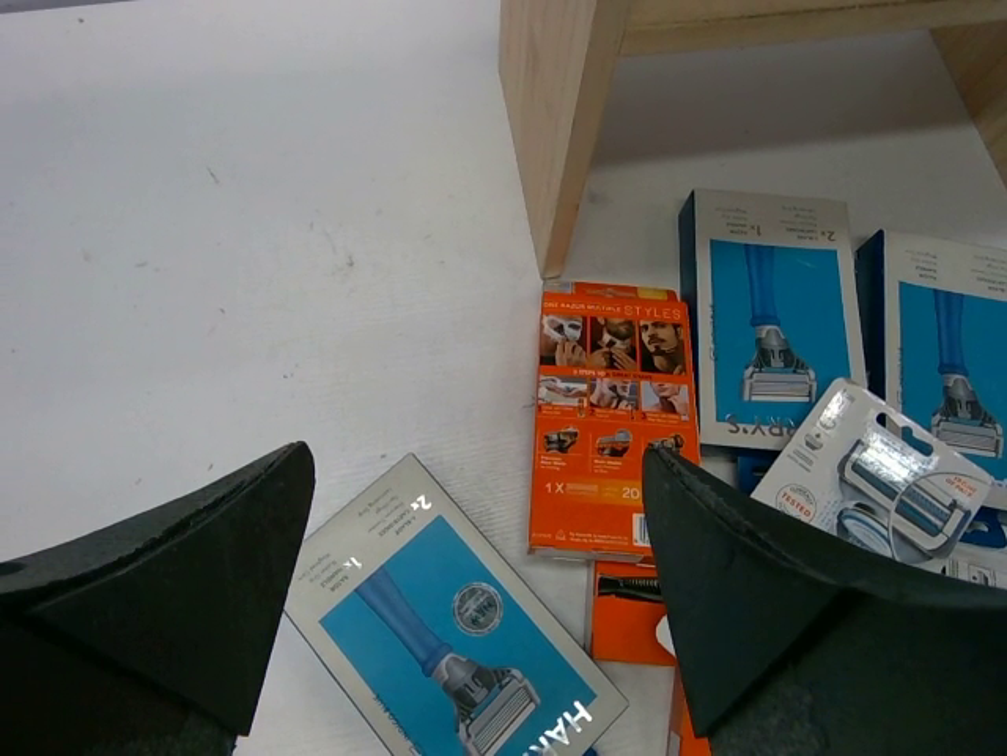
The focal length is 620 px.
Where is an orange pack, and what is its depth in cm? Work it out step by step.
Location: (617, 389)
Opposite edges: (536, 418), (695, 426)
Size in pixels = √((695 − 536)² + (426 − 418)²) = 159 px
Physical size ≈ 9.6 cm
Distance = focal length × physical size / size in pixels = 620 × 9.6 / 159 = 37.4 cm
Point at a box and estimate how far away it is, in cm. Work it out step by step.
Location: (442, 646)
Opposite edges: (365, 715), (519, 581)
Size in pixels = √((519 − 365)² + (715 − 581)²) = 204 px
Physical size ≈ 10.8 cm
Distance = focal length × physical size / size in pixels = 620 × 10.8 / 204 = 32.8 cm
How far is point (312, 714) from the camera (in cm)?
35.8
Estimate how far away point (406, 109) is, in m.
0.49
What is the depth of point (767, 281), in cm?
42.0
